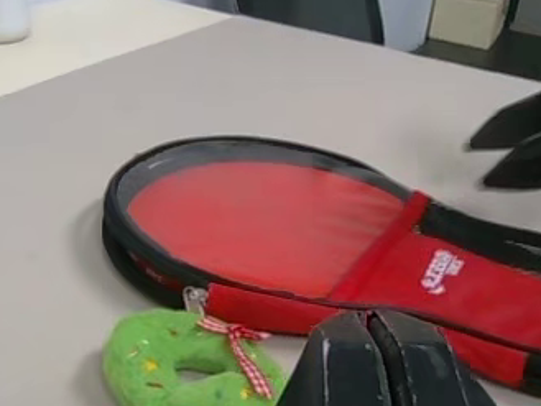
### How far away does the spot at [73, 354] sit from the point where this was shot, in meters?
Estimated at 0.271 m.

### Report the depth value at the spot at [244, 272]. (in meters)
That's 0.315 m.

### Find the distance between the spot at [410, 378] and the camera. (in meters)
Around 0.069 m.

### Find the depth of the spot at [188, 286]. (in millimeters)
Maybe 291 mm.

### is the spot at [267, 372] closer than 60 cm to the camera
Yep

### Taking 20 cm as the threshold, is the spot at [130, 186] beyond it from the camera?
Yep

